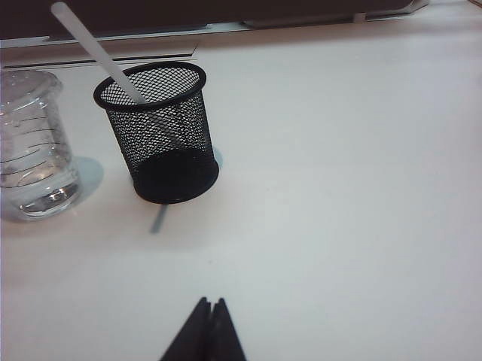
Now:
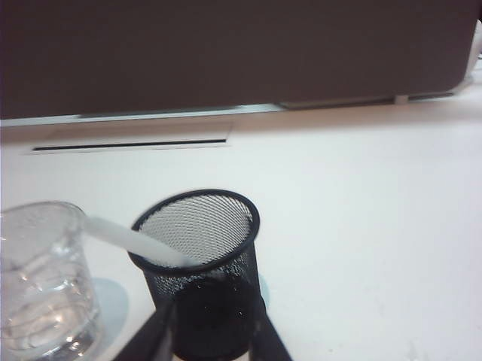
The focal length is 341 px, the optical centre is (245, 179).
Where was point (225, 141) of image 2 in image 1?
[191, 55]
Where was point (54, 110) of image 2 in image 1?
[21, 31]
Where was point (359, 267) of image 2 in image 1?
[299, 140]
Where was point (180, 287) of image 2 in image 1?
[140, 131]
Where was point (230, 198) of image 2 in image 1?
[183, 69]
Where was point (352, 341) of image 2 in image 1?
[285, 184]
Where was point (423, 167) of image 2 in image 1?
[368, 70]
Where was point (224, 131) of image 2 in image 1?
[191, 48]
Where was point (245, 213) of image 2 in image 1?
[196, 79]
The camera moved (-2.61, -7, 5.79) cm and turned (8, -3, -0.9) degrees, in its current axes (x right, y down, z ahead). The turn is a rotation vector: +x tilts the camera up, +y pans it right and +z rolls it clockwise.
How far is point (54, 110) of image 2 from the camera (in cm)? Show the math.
Match in image 1: (21, 31)
Lens distortion: small
Without the rotation = (21, 31) rotated by (-8, 3, 0.9) degrees = (57, 85)
Disparity in y = 85 - 110 = -25 px
Pixels from centre = 85 - 179 = -94 px
Depth = (focal length * move down - pixels from centre * move ahead) / disparity = (341 * (-7) - (-94) * 5.79) / (-25) = (-2387 - (-544.26)) / (-25) = -1842.74 / (-25) = 73.7 cm
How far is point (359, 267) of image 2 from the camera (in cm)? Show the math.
Match in image 1: (299, 140)
Lens distortion: small
Without the rotation = (299, 140) rotated by (-8, 3, 0.9) degrees = (317, 189)
Disparity in y = 189 - 267 = -78 px
Pixels from centre = 189 - 179 = 10 px
Depth = (focal length * move down - pixels from centre * move ahead) / disparity = (341 * (-7) - 10 * 5.79) / (-78) = (-2387 - 57.9) / (-78) = -2444.9 / (-78) = 31.3 cm
